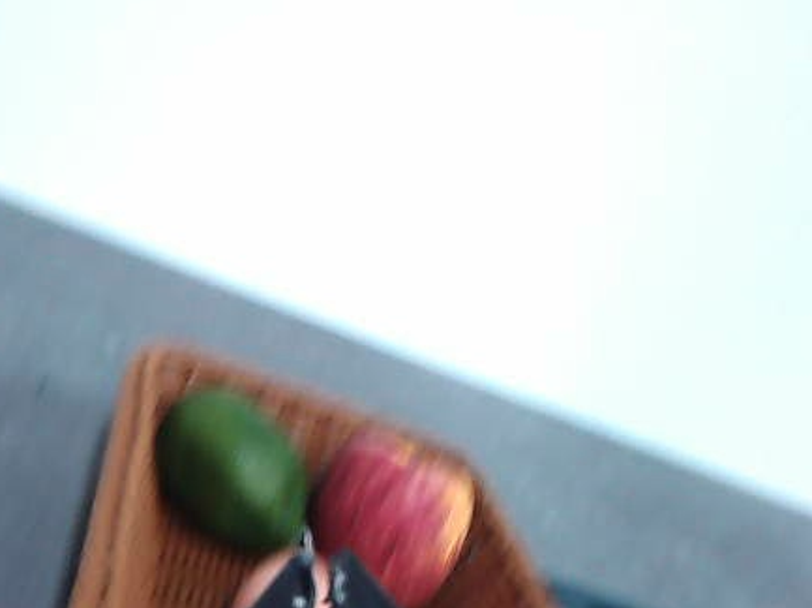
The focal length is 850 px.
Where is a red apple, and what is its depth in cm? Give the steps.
Location: (390, 501)
Edges: (323, 481), (458, 551)
Apparent span = √((458 − 323)² + (551 − 481)²) = 152 px
Actual span ≈ 6.7 cm
Distance from the camera = focal length × actual span / apparent span = 850 × 6.7 / 152 = 37.5 cm
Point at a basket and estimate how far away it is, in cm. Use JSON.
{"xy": [158, 582], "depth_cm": 34.2}
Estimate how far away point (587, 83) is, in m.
0.699
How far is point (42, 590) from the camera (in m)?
0.326
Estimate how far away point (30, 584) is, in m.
0.327
